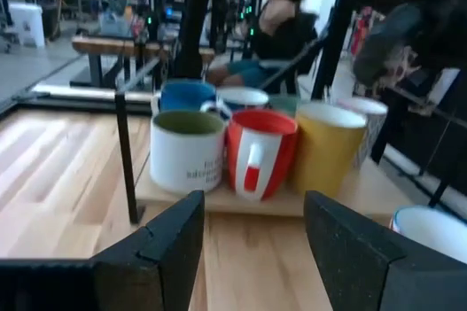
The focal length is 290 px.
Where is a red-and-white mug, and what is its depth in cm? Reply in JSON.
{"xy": [259, 120], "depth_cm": 39.7}
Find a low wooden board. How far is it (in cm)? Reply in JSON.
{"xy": [370, 194], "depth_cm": 43.9}
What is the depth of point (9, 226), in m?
0.356
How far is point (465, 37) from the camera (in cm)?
20.9
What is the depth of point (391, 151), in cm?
290.8
